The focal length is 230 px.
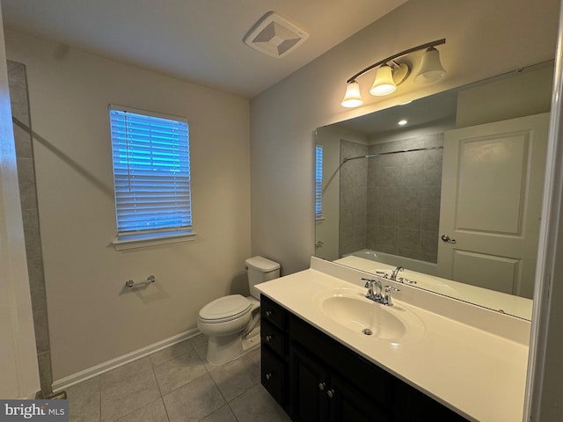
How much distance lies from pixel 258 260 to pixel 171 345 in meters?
1.11

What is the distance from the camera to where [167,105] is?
6.49 ft

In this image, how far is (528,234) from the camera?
91 centimetres

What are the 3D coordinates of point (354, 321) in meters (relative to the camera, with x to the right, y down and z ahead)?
(0.41, 0.63, 1.29)

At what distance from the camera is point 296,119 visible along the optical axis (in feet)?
6.25

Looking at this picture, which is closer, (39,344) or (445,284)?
(445,284)

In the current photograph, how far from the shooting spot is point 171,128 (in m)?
2.03

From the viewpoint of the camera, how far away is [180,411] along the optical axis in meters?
1.46

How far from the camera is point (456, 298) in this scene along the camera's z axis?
109 centimetres

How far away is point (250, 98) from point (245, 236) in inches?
59.4

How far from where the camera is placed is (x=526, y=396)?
475 mm

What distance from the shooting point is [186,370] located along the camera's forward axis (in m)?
1.81

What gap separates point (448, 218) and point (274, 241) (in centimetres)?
146

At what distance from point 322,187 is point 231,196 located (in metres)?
1.08

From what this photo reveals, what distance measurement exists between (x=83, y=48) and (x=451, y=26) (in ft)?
7.41

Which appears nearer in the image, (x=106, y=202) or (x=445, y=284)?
(x=445, y=284)

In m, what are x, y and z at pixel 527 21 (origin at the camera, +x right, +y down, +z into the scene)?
(0.96, -0.74, 0.88)

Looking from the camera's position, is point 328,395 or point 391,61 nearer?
point 328,395

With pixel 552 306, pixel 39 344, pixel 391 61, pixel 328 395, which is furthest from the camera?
pixel 39 344

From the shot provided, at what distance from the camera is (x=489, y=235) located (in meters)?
1.02

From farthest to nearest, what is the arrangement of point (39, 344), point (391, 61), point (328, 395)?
1. point (39, 344)
2. point (391, 61)
3. point (328, 395)

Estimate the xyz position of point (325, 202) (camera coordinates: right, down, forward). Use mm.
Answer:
(342, -64, 1736)

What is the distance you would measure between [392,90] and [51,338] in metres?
2.76
